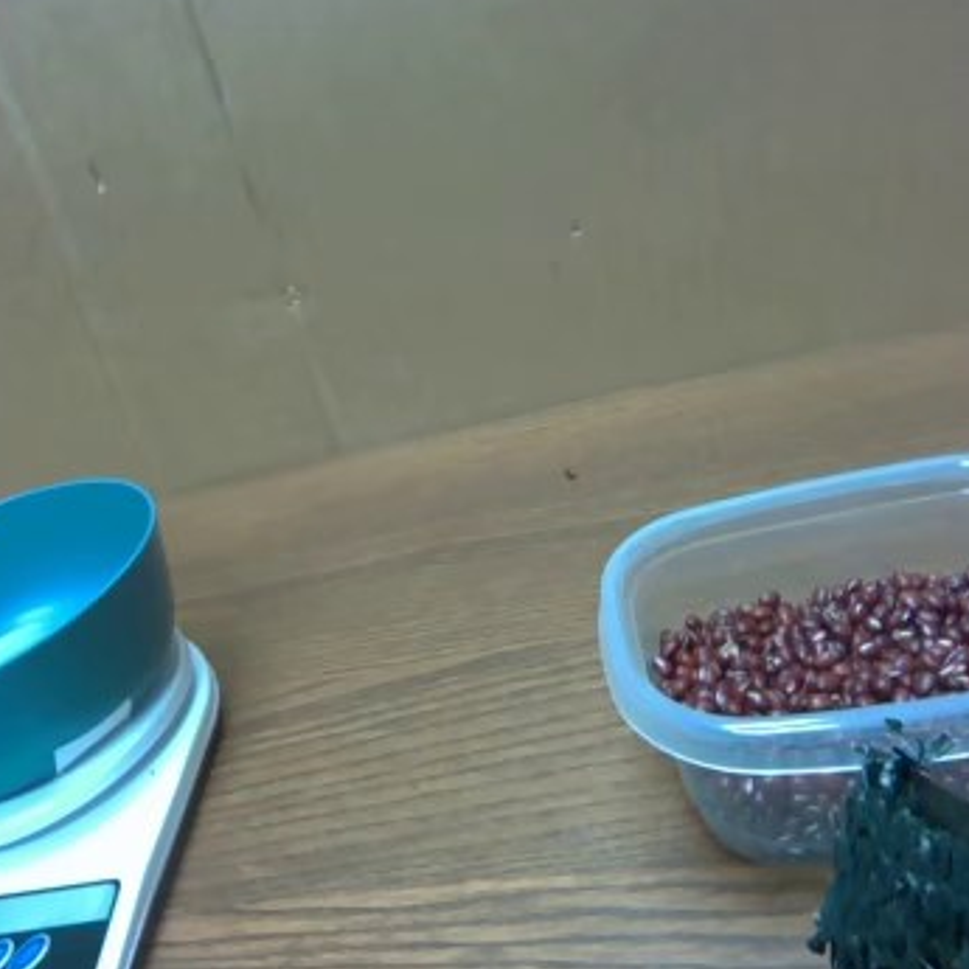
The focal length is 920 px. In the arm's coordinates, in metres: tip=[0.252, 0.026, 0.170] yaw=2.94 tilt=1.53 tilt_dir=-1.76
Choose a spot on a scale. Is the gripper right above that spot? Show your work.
Scale: at (49, 897)
Spot straight below the gripper: below the picture
Error right in the picture ~ -0.181 m
Error up in the picture ~ 0.152 m
Picture right, in the arm's axes = (cos(yaw), sin(yaw)) = (cos(2.94), sin(2.94)) = (-0.980, 0.200)
Picture up, in the arm's axes = (-sin(yaw), cos(yaw)) = (-0.200, -0.980)
Move = error right * picture right + error up * picture up = -0.181 * (-0.980, 0.200) + 0.152 * (-0.200, -0.980) = (0.147, -0.185) m
Target = tip + move = (0.252, 0.026) + (0.147, -0.185) = (0.399, -0.159) m
Length of the move = sqrt(0.147**2 + (-0.185)**2) = 0.236 m
Lined up (within 0.02 m)? 0.236 >= 0.02, so no
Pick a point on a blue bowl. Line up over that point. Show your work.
Blue bowl: at (15, 588)
Spot straight below the gripper: below the picture
Error right in the picture ~ -0.238 m
Error up in the picture ~ 0.307 m
Picture right, in the arm's axes = (cos(yaw), sin(yaw)) = (cos(2.94), sin(2.94)) = (-0.980, 0.200)
Picture up, in the arm's axes = (-sin(yaw), cos(yaw)) = (-0.200, -0.980)
Move = error right * picture right + error up * picture up = -0.238 * (-0.980, 0.200) + 0.307 * (-0.200, -0.980) = (0.172, -0.348) m
Target = tip + move = (0.252, 0.026) + (0.172, -0.348) = (0.424, -0.322) m
Length of the move = sqrt(0.172**2 + (-0.348)**2) = 0.388 m
Lined up already (within 0.02 m)? 0.388 >= 0.02, so no
